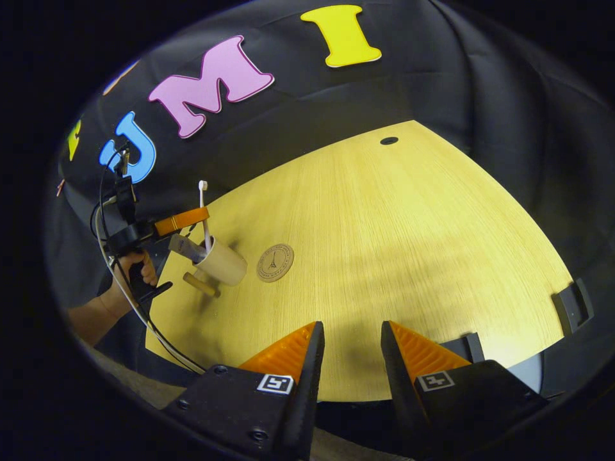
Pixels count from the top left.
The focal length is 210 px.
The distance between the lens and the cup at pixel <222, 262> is 39.3 cm.
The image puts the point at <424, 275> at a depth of 22.9 cm.
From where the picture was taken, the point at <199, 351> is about 35.3 cm away.
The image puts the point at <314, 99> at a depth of 50.4 cm.
